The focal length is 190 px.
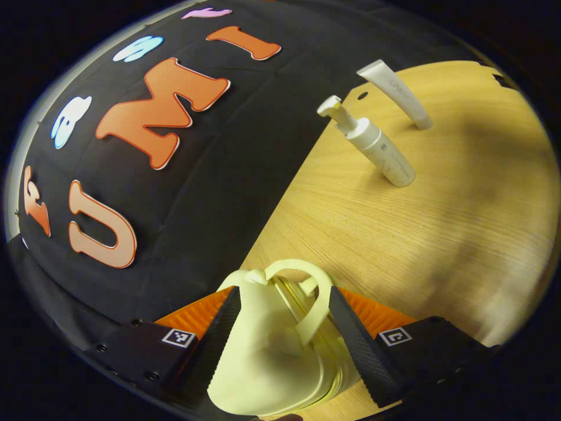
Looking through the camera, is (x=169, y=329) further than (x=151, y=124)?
No

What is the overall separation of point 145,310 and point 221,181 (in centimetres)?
68.0

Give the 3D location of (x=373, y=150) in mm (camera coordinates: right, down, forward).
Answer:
(127, -94, 221)

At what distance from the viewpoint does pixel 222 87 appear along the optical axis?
0.449 m

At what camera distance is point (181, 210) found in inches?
21.00

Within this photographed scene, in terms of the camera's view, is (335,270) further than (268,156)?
No

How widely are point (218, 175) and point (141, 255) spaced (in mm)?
418

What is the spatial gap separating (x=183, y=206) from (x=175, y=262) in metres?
0.229

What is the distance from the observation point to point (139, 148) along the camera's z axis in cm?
41.6

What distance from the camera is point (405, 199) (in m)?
0.249

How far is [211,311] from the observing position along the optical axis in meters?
0.095

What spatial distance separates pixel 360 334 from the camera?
0.228 ft

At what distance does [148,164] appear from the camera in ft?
1.475

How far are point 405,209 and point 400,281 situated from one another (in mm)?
123

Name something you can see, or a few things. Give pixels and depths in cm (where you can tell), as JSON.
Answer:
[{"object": "white pump bottle", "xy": [376, 147], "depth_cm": 21.6}, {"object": "wooden table", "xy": [435, 234], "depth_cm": 18.1}, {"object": "white tube", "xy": [397, 93], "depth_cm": 21.2}, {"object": "pale yellow suitcase", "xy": [266, 356]}]

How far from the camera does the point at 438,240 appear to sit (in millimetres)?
173

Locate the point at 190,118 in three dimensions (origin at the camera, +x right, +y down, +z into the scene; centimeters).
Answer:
(-27.9, -32.6, 46.8)

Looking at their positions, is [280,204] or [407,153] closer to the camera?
[407,153]
